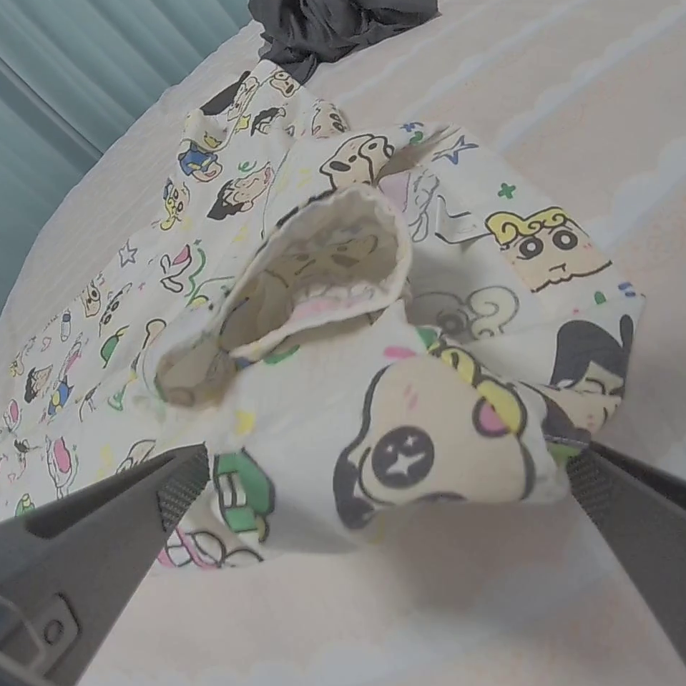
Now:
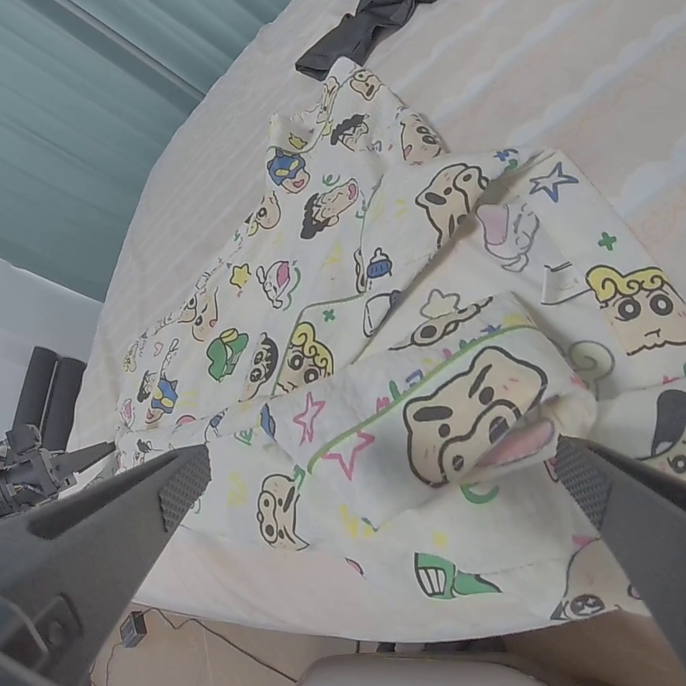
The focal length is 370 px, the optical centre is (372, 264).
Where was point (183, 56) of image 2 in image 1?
[83, 110]
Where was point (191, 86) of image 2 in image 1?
[88, 143]
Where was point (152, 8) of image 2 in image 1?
[59, 55]
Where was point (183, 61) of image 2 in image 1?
[83, 115]
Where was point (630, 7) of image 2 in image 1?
[545, 56]
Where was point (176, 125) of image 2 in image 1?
[68, 183]
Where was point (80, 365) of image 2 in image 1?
out of view
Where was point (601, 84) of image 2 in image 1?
[519, 131]
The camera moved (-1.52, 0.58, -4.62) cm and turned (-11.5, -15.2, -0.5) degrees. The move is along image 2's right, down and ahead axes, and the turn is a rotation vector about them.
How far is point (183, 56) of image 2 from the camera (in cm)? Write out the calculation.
Match in image 1: (83, 110)
Lens distortion: too large to triangulate
Depth by eye ~ 132.8 cm
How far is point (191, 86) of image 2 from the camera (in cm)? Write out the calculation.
Match in image 1: (88, 143)
Lens distortion: too large to triangulate
Depth by eye ~ 143.7 cm
